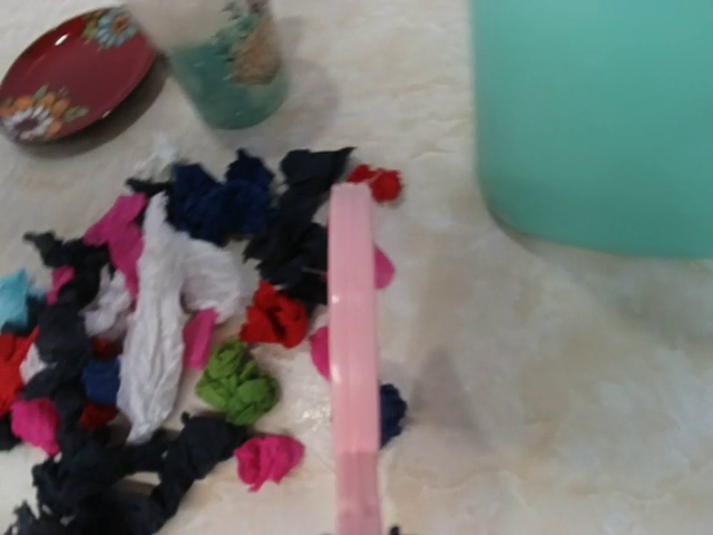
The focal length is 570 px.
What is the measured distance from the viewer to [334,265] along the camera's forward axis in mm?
119

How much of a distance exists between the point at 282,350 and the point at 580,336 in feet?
0.545

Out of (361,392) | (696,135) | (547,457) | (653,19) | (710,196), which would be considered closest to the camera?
(361,392)

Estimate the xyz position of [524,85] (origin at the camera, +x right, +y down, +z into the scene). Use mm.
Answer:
(71, -75, 221)

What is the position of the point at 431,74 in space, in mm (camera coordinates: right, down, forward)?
(58, -140, 396)

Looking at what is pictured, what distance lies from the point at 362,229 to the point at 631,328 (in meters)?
0.232

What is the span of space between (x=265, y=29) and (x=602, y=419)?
30.2 centimetres

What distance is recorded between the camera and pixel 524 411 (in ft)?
0.932

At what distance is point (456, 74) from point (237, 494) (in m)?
0.311

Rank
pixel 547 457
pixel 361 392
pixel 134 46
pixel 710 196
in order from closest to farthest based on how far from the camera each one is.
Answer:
pixel 361 392, pixel 710 196, pixel 547 457, pixel 134 46

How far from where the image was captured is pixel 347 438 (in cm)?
11.4

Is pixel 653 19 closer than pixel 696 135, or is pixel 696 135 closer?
pixel 653 19

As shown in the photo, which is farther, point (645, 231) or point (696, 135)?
point (645, 231)

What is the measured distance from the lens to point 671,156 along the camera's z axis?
215mm

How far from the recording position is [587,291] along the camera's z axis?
30.7 cm

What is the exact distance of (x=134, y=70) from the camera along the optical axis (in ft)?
1.416

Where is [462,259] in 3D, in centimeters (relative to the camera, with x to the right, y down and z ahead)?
(6.5, -0.5, 32.8)

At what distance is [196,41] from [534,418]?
283 millimetres

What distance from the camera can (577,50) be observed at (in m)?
0.186

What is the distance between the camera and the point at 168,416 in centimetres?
30.9

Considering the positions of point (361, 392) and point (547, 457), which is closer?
point (361, 392)

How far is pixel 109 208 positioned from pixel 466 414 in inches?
10.31

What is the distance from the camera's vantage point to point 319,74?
0.411m
